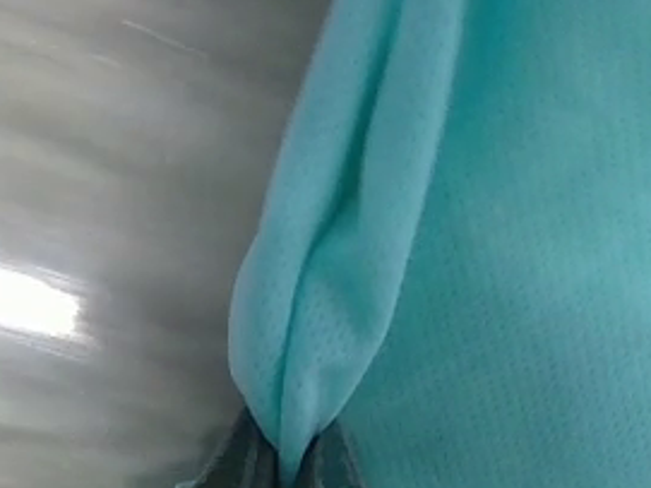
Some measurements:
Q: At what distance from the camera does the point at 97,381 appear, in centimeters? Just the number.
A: 15
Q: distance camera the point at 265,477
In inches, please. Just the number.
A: 4
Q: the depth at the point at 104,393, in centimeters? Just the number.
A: 15
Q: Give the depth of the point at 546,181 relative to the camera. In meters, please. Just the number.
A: 0.14
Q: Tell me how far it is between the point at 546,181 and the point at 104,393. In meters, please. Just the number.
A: 0.08
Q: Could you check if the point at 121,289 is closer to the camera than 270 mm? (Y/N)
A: Y
